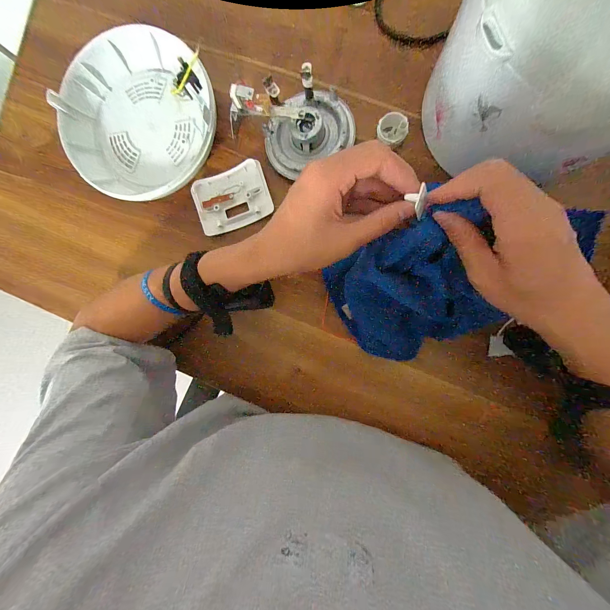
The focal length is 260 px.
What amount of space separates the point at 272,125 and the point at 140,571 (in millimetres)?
427

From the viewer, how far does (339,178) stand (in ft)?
0.643

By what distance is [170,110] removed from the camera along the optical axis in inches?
13.85

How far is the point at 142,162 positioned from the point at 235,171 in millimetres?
133

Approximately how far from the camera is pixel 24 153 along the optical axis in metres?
0.389

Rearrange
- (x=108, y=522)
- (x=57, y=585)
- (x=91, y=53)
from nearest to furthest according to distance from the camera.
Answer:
(x=57, y=585), (x=108, y=522), (x=91, y=53)

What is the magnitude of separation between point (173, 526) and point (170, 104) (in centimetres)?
45.8

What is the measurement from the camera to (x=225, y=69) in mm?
345

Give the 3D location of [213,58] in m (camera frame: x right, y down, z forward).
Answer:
(-0.119, -0.322, 0.344)

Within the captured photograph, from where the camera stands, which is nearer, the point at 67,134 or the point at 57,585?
the point at 57,585

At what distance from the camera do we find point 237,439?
0.818ft

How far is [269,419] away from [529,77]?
0.371 metres

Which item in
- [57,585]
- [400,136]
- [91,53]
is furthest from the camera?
[91,53]

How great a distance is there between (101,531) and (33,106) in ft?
1.867

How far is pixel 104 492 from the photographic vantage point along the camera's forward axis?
0.179 meters

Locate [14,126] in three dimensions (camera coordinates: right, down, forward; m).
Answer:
(-0.429, -0.264, 0.389)

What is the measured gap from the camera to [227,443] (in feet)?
0.788

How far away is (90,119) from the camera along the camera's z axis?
0.363 meters

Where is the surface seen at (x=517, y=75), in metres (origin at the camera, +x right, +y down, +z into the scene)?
(0.157, -0.170, 0.195)

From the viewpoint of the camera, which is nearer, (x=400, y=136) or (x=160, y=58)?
(x=400, y=136)

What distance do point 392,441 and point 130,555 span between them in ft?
0.861

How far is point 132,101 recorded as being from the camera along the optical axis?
361mm
